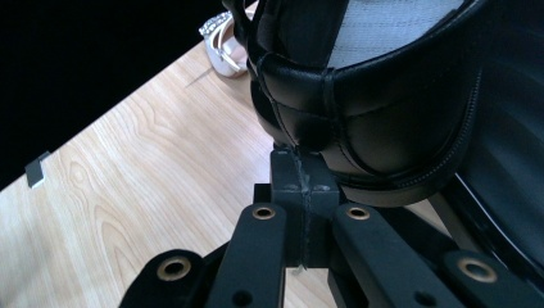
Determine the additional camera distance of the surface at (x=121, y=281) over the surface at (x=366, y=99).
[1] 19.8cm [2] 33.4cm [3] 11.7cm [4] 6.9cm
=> 1
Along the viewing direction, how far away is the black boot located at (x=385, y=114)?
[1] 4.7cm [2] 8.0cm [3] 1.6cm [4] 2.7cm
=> 2
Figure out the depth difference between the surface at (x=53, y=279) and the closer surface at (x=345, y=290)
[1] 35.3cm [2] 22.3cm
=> 2
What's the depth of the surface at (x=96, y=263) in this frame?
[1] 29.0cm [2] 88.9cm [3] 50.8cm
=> 1
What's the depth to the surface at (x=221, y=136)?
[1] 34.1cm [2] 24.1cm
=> 1
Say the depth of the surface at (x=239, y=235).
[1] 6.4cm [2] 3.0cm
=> 1
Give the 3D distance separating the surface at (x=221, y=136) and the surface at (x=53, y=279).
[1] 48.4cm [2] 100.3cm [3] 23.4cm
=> 3
